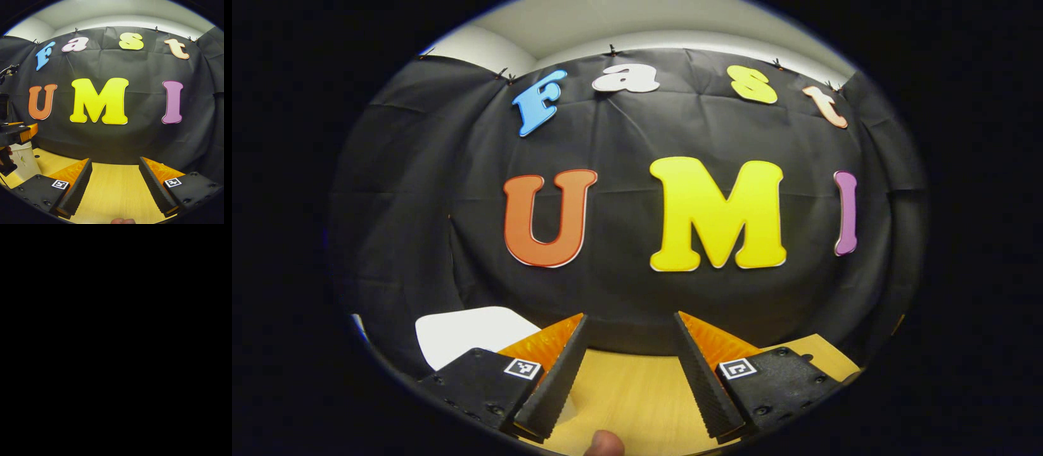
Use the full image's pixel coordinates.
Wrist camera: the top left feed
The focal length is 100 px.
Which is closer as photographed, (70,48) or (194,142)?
(194,142)

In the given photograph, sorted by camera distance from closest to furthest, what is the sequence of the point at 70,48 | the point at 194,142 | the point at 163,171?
1. the point at 163,171
2. the point at 194,142
3. the point at 70,48

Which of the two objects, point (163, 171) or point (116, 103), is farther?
point (116, 103)

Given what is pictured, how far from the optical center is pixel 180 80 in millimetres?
538

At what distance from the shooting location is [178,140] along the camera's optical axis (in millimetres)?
543

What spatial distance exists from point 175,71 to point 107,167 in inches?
34.93

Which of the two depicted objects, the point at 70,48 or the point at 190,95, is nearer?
the point at 190,95

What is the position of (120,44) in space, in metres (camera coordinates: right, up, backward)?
(0.056, 0.571, -0.582)

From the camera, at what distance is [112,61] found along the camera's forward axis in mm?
578

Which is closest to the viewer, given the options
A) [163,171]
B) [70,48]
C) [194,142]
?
[163,171]

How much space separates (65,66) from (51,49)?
1.061 ft

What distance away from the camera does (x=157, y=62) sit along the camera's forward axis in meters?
0.560

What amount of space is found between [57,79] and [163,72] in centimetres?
72.4

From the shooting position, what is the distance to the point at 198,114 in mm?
524

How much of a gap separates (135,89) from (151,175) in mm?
534

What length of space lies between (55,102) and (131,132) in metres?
0.543

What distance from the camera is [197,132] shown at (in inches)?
20.63

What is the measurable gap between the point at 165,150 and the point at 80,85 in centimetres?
73.9

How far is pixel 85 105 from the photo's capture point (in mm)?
575

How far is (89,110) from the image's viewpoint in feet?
1.881

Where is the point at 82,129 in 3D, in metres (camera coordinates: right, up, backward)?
(-0.180, -0.121, -0.583)

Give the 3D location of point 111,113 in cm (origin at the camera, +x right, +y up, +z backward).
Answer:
(-0.3, -0.9, -56.5)

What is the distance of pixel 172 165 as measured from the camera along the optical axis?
1.838 feet
